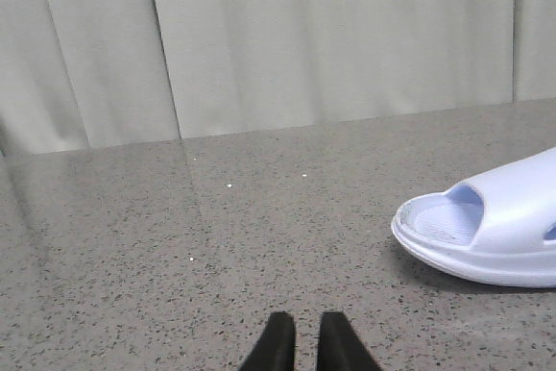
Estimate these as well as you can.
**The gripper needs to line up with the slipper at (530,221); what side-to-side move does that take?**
117 mm to the right

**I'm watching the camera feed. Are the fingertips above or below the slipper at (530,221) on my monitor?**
below

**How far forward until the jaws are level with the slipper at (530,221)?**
129 mm

